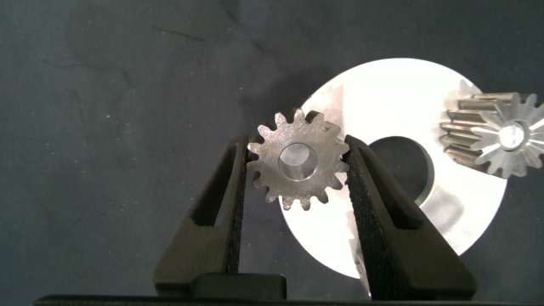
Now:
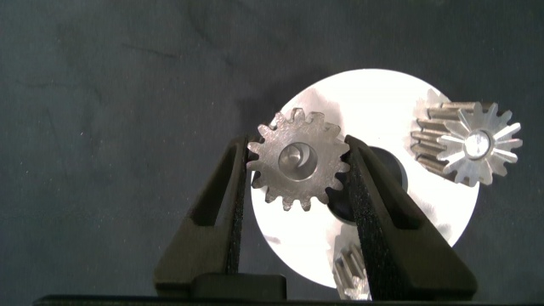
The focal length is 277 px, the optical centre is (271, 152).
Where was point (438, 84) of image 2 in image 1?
[470, 75]
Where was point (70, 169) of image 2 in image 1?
[95, 152]
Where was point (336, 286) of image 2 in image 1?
[359, 276]
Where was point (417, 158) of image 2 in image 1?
[446, 149]
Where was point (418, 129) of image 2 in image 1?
[448, 120]
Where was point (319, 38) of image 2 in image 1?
[351, 26]
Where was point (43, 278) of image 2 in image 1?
[65, 260]
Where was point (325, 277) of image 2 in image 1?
[348, 267]
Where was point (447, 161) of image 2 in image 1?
[481, 152]
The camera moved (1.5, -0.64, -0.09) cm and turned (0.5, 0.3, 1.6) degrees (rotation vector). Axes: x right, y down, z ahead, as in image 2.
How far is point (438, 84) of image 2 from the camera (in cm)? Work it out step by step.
In image 1: (470, 75)
Lens distortion: small
Corrected for the turn = (470, 75) rotated by (-0.5, -0.3, -1.6) degrees = (465, 72)
Shift in x = 465 - 438 = 27 px
Pixels from centre = 465 - 271 = 194 px
Depth = (focal length * move right - pixels from centre * move ahead) / shift = (277 * 1.5 - 194 * (-0.09)) / 27 = (415.5 - (-17.46)) / 27 = 432.96 / 27 = 16.0 cm
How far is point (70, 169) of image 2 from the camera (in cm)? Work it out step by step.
In image 1: (95, 152)
Lens distortion: small
Corrected for the turn = (95, 152) rotated by (-0.5, -0.3, -1.6) degrees = (93, 159)
Shift in x = 93 - 70 = 23 px
Pixels from centre = 93 - 271 = -178 px
Depth = (focal length * move right - pixels from centre * move ahead) / shift = (277 * 1.5 - (-178) * (-0.09)) / 23 = (415.5 - 16.02) / 23 = 399.48 / 23 = 17.4 cm
